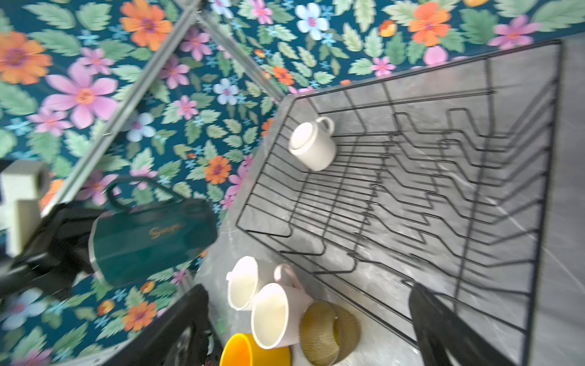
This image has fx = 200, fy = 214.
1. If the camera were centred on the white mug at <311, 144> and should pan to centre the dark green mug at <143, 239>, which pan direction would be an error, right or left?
right
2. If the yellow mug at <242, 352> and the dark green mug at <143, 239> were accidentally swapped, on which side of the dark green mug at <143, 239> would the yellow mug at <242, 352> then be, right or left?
left
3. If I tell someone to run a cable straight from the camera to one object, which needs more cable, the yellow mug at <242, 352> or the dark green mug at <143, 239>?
the yellow mug
